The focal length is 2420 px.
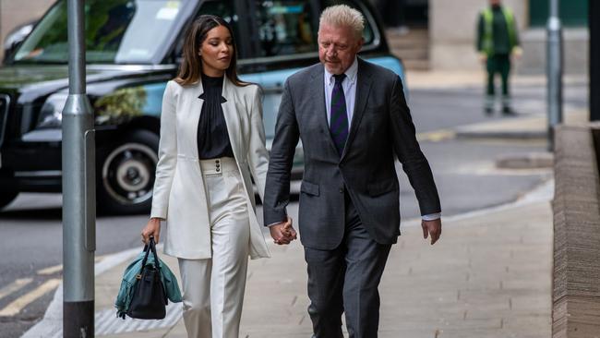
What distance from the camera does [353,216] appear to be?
9578mm

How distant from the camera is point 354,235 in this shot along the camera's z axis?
960 centimetres

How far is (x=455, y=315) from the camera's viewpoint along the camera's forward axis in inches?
504

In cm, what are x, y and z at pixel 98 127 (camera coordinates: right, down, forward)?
(-162, -33, 1943)

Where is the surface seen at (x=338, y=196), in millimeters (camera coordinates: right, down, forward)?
(151, 107, 9539)

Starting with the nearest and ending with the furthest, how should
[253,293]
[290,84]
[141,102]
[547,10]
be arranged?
[290,84] → [253,293] → [141,102] → [547,10]

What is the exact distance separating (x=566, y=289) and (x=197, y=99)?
2.32m

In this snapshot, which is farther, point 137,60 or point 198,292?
point 137,60

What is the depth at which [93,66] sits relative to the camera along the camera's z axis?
2023cm

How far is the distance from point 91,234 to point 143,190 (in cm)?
974

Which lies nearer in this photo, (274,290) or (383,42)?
(274,290)

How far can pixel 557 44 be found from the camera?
28.3 m

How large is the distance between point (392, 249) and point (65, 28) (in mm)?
5634

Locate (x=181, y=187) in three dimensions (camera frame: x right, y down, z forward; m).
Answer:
(-0.49, 0.08, 10.04)

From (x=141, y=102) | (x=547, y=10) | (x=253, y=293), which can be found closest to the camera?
(x=253, y=293)

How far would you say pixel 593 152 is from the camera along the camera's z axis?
16.5 metres

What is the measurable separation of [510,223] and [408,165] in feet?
30.1

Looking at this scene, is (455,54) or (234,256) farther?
(455,54)

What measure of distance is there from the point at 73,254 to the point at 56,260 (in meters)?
6.52

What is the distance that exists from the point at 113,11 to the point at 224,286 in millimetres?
11199

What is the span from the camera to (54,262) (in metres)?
16.5

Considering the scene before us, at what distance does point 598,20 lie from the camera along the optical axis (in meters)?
22.3

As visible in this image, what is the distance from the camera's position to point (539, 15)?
50.5 metres
